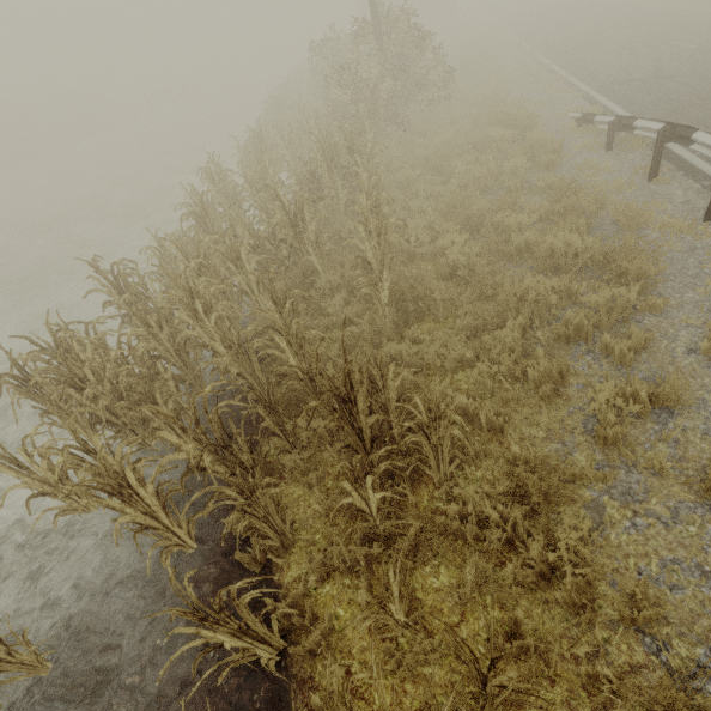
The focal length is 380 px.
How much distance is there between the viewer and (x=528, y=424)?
14.1 feet

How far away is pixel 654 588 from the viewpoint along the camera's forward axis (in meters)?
2.93

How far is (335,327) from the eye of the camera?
21.5ft

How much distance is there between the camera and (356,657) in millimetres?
3164

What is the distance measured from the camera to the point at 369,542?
12.3ft

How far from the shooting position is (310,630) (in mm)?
3367

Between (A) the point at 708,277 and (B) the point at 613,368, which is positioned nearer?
(B) the point at 613,368

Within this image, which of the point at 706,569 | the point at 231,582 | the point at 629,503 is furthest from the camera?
the point at 231,582

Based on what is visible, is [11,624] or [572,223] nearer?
[11,624]

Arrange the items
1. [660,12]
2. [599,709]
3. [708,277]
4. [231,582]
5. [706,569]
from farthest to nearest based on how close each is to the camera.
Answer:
[660,12], [708,277], [231,582], [706,569], [599,709]

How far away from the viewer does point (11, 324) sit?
1003 cm

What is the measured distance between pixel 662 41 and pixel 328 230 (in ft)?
52.3

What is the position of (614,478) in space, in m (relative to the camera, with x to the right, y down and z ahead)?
(2.40, 1.14, 3.57)

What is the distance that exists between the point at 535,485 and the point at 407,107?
1640 centimetres

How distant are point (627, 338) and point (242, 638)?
5.12 m

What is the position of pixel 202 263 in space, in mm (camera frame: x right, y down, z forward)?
(-2660, -1601, 6656)

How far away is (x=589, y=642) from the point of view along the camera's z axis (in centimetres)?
286

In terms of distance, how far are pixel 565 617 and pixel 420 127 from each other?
1433cm

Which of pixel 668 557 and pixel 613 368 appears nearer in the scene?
pixel 668 557

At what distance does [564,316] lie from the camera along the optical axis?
15.9 ft
